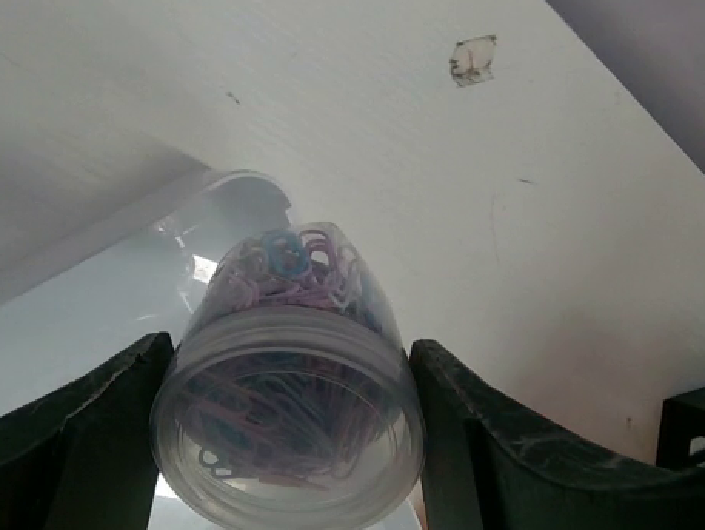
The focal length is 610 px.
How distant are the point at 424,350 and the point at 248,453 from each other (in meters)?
0.044

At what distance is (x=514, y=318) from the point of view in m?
0.330

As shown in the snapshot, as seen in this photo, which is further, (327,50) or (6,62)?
(327,50)

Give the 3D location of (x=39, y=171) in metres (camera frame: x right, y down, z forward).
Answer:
(-0.104, -0.031, 0.194)

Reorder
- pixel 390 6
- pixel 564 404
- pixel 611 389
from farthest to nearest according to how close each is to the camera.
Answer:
pixel 611 389 > pixel 564 404 > pixel 390 6

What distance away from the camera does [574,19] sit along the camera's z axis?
0.314 m

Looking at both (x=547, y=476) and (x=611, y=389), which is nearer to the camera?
(x=547, y=476)

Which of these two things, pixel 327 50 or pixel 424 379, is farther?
pixel 327 50

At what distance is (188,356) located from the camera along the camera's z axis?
0.127 metres

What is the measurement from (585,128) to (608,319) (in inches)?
4.71

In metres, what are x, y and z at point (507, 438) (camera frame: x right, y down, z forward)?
(0.021, 0.024, 0.084)

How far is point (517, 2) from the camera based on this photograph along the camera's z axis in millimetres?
298

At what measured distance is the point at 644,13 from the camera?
29.1 cm

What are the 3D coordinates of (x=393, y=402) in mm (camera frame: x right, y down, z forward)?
(8, 29, 126)

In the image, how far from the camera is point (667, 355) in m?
0.424

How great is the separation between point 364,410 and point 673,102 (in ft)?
1.016

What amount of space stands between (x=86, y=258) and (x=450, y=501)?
0.502 ft

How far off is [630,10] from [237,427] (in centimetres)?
27.4

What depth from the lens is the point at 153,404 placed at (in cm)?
12.6

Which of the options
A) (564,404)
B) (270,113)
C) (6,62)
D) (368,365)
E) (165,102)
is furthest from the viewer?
(564,404)

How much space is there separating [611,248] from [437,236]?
138 mm

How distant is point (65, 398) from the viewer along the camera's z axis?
0.322 feet

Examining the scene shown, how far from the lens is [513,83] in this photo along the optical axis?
304 millimetres
